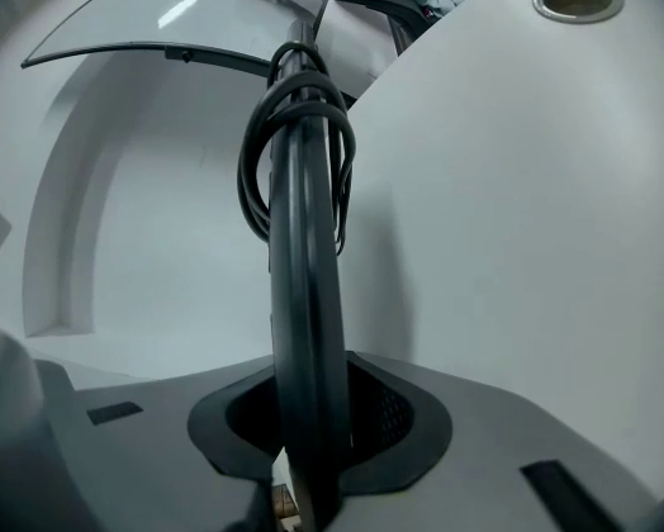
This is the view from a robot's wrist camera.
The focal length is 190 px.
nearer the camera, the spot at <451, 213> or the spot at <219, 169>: The spot at <451, 213>.
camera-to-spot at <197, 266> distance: 50 centimeters.
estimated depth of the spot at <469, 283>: 10 centimeters.
